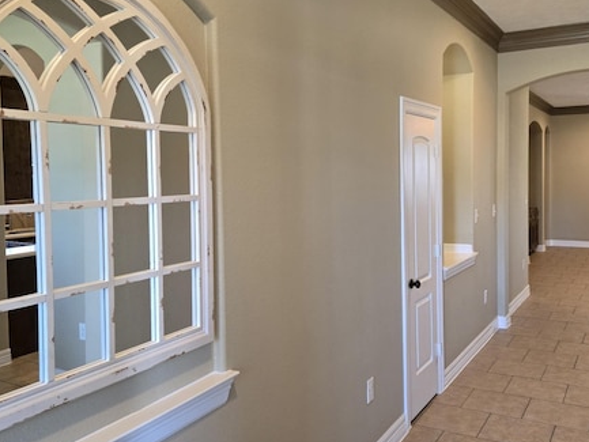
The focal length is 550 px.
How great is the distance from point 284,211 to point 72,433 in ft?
3.39

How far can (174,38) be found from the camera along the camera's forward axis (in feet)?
5.13

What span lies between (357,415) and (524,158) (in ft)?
14.2

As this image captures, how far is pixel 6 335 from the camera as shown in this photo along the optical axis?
1.66m

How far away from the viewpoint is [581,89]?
8.00 meters

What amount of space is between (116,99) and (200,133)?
0.26m

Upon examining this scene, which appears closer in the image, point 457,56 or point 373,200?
point 373,200

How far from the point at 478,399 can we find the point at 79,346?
3.03m

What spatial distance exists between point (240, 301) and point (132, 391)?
1.56 feet

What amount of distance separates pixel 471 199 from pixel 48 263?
377cm

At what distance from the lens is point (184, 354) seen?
1701 mm

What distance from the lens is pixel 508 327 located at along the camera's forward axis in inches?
210

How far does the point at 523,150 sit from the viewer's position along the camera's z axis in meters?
5.98

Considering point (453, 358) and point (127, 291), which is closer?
point (127, 291)

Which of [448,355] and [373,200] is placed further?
[448,355]

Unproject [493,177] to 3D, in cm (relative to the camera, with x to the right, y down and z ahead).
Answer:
(186, -41, 505)

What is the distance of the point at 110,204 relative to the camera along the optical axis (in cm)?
144

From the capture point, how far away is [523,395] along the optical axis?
3801mm

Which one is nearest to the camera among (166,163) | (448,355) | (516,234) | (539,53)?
(166,163)

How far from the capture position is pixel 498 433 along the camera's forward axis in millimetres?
3280

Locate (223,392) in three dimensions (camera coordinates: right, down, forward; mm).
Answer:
(-223, 545, 1811)

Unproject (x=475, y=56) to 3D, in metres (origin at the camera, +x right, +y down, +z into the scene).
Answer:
(1.50, -1.36, 4.43)

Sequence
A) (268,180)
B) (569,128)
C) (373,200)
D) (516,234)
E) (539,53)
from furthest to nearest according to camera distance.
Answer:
(569,128) → (516,234) → (539,53) → (373,200) → (268,180)
